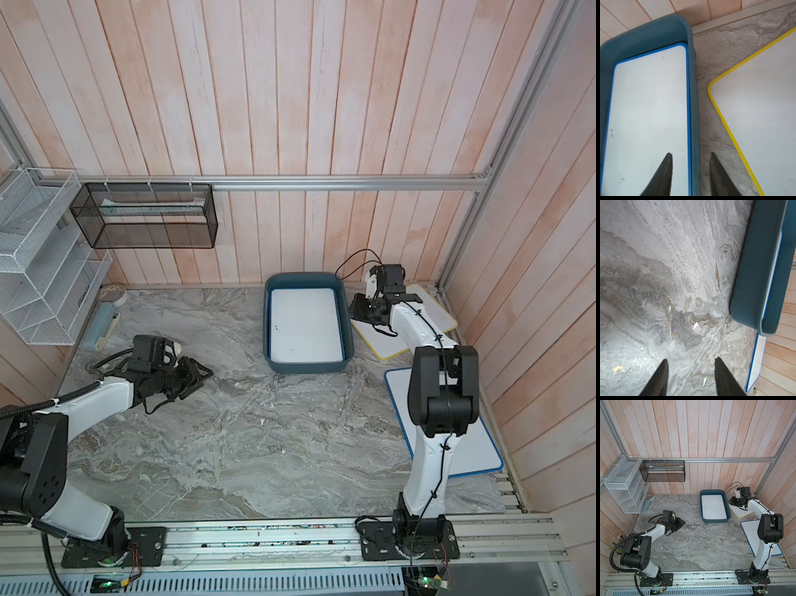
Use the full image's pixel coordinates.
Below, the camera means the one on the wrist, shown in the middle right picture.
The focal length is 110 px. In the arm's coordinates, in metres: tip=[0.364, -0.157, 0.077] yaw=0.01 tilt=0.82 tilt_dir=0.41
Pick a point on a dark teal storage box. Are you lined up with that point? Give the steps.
Dark teal storage box: at (758, 268)
Going straight down, the gripper lands at: (657, 336)
Offset right in the picture ≈ 0.181 m
Offset up in the picture ≈ 0.085 m
Picture right, in the arm's axes = (cos(yaw), sin(yaw)) = (cos(0.01), sin(0.01)) = (1.000, 0.010)
Picture up, in the arm's axes = (-sin(yaw), cos(yaw)) = (-0.010, 1.000)
Move = offset right · picture right + offset up · picture up = 0.181 · (1.000, 0.010) + 0.085 · (-0.010, 1.000) = (0.180, 0.087) m
New position = tip + move = (0.364, -0.157) + (0.180, 0.087) = (0.544, -0.070) m
Distance to move = √(0.180² + 0.087²) = 0.200 m
Lined up (within 0.02 m)? 0.200 ≥ 0.02, so no
